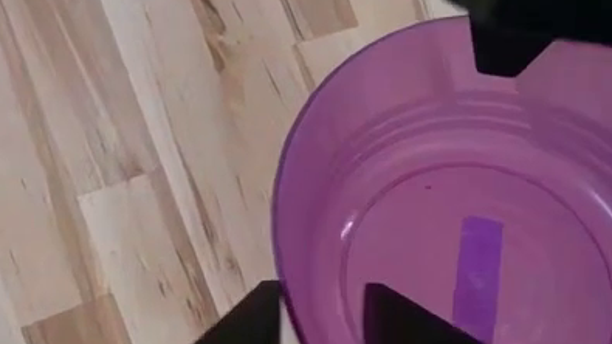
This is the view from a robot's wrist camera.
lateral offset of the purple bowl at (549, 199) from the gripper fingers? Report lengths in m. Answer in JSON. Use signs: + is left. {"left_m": -0.07}
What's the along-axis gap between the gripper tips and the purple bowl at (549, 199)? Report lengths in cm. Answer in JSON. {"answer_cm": 5}
